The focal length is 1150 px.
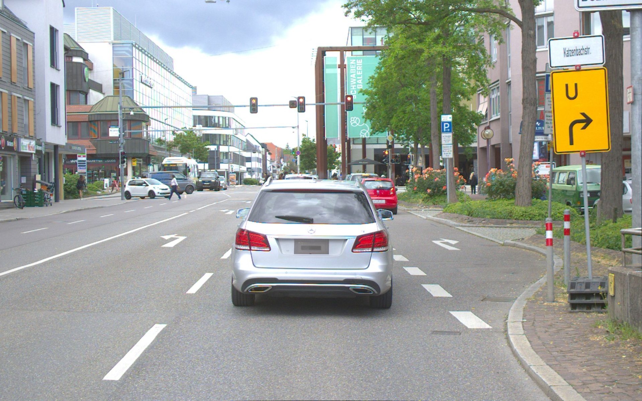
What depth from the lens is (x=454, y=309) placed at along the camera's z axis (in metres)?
13.4

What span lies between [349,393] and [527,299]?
272 inches

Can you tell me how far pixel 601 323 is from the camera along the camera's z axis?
38.0 feet

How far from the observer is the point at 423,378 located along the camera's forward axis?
348 inches

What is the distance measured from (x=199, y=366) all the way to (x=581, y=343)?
3527 millimetres

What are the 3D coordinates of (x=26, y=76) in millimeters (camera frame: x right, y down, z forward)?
(-14017, -5741, 54989)

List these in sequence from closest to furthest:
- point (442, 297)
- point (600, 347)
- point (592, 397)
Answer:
point (592, 397) < point (600, 347) < point (442, 297)

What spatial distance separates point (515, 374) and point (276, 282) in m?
3.53

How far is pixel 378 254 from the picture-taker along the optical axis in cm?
1205

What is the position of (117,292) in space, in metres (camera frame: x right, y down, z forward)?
(-2.57, 1.22, 14.63)

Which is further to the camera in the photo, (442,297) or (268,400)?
(442,297)

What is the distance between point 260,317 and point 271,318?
0.12 m

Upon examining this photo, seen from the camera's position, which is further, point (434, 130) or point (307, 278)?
point (434, 130)

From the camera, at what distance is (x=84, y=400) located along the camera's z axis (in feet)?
25.4

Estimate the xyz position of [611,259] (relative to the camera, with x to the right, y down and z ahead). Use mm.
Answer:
(4790, 1030, 18729)

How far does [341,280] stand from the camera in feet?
39.0

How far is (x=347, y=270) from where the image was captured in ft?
39.3

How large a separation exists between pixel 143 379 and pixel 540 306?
572 cm

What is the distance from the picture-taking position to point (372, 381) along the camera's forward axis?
8.61 metres

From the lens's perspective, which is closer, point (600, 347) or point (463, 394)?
point (463, 394)

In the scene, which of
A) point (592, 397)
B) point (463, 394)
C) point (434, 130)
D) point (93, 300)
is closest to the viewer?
point (592, 397)

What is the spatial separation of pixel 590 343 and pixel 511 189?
27.3m

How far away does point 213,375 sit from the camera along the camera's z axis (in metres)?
8.96
